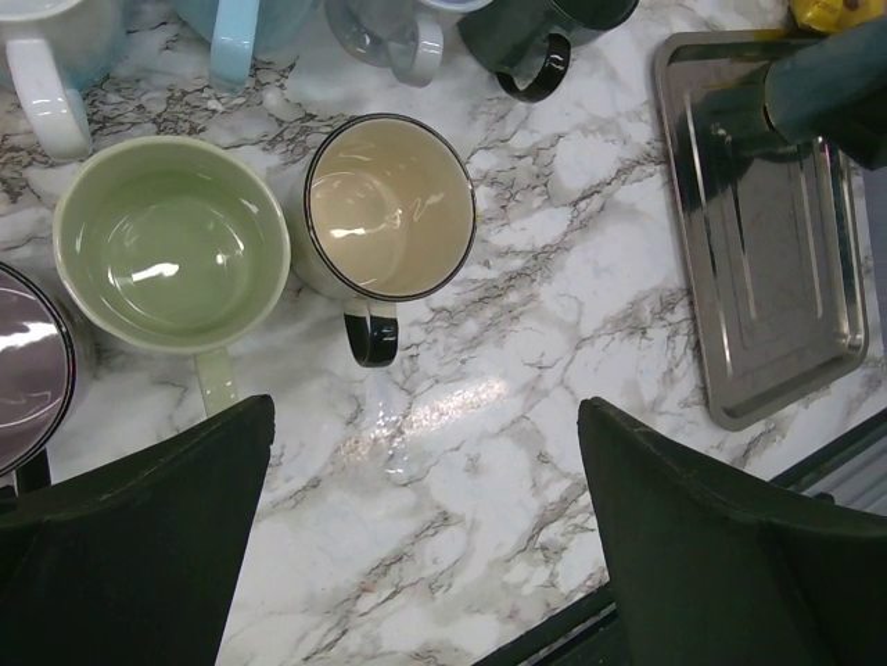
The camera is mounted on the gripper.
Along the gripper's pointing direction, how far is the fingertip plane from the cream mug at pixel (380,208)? 20 centimetres or so.
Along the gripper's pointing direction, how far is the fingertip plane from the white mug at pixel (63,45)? 15 centimetres or so.
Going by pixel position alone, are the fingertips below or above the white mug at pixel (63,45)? In the image, the fingertips are below the white mug at pixel (63,45).
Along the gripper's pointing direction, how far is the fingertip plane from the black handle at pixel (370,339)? 9 centimetres or so.
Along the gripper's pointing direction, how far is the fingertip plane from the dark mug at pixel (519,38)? 27 centimetres or so.
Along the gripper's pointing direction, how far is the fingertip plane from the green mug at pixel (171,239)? 15 centimetres or so.
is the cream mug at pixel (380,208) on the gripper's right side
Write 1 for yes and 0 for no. 0
